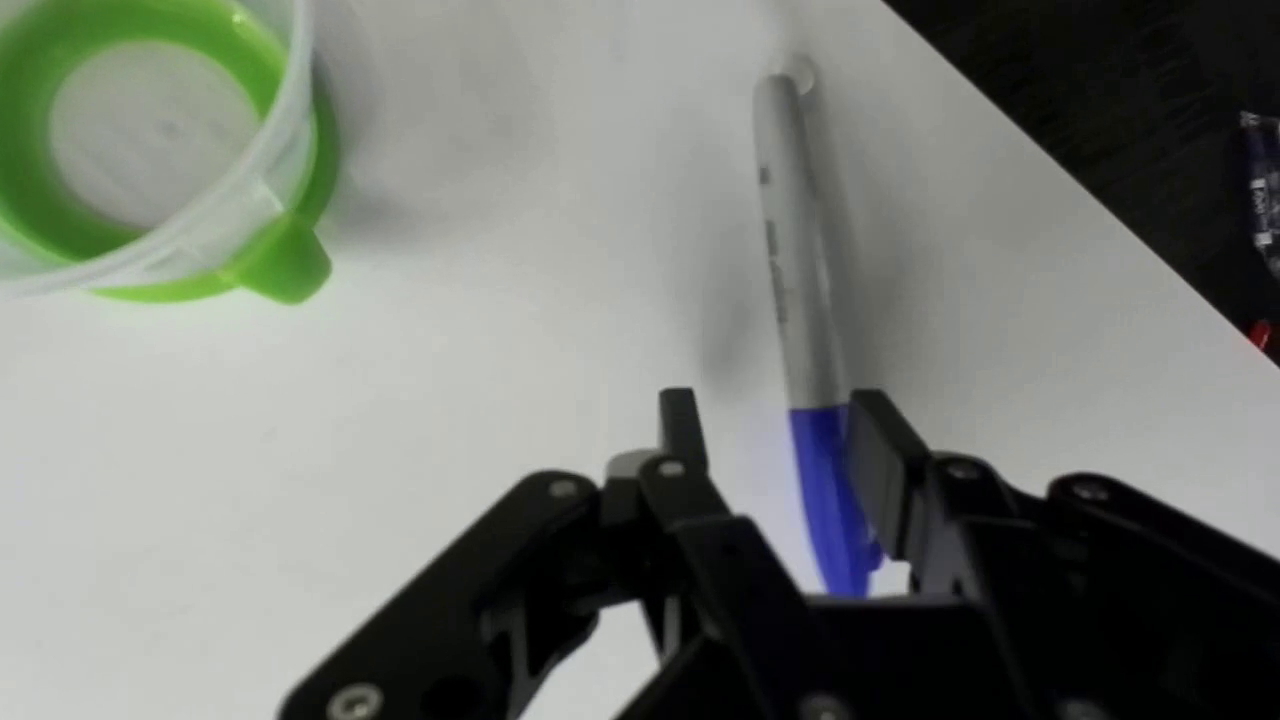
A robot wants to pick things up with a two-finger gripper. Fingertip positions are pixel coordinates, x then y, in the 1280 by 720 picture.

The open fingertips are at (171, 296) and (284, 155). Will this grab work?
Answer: No

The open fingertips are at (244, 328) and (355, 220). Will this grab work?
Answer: Yes

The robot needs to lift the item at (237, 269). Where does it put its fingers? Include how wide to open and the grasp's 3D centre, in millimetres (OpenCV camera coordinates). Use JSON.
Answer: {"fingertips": [[245, 342], [352, 201]], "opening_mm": 40, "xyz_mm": [-80, -21, 170]}

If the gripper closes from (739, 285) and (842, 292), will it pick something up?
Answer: Yes

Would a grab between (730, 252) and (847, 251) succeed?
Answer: Yes

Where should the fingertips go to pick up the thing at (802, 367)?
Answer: [[731, 267], [849, 263]]

